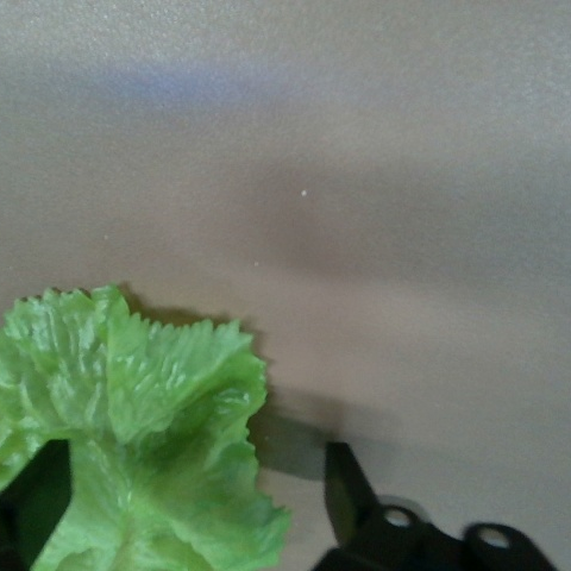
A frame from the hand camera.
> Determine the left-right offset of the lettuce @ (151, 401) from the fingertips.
1.3 centimetres to the left
